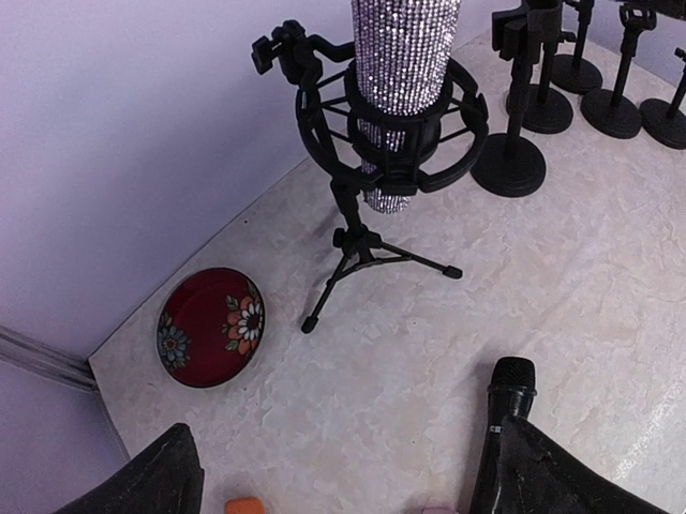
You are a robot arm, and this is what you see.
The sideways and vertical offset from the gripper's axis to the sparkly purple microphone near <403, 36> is 21 mm right and 106 mm up.
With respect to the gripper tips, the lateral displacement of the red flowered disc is 170 mm left.
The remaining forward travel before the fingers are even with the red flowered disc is 312 mm.
